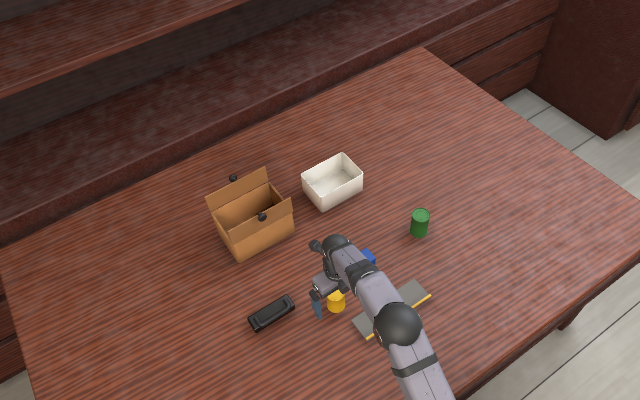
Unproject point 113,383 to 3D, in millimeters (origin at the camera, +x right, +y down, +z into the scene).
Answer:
(-578, 513, 1388)

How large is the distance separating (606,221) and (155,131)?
1630 millimetres

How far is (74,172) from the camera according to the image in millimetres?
1803

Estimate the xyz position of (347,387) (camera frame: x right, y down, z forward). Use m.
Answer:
(0.074, 0.507, 1.342)

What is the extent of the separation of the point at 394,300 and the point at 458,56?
1891mm

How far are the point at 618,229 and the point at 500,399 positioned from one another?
34.51 inches

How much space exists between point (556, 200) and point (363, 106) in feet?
2.663

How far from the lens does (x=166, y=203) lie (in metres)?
1.778

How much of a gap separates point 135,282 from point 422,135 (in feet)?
3.790

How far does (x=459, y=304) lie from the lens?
147.1 centimetres

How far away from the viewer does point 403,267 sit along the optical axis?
1.559 metres

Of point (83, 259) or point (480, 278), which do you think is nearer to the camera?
point (480, 278)

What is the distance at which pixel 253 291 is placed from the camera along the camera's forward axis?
1539 millimetres

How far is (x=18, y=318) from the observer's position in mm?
1531

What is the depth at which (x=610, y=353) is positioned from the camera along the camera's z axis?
2.126 metres

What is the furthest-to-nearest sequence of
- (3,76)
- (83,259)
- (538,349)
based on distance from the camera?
(538,349) → (83,259) → (3,76)

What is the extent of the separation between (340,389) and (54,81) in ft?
5.036

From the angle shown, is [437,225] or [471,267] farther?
[437,225]

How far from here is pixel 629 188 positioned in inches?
104.63

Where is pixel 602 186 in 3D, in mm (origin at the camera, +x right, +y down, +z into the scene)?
(972, -46, 1706)

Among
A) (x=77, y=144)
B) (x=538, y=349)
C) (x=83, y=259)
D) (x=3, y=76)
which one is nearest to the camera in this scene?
(x=3, y=76)

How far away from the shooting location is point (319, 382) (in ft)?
4.446
